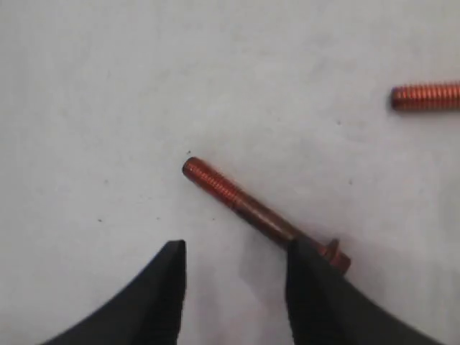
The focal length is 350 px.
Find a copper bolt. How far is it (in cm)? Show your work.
Location: (251, 210)
Edges: (182, 168), (349, 266)
Size in the image = sqrt((349 - 182)^2 + (266 - 168)^2) = 194 px
Actual size: about 7.3 cm
Depth = focal length * actual size / size in the image = 350 * 7.3 / 194 = 13.2 cm
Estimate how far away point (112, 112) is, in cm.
15.7
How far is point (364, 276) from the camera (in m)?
0.14
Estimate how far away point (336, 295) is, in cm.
8.2
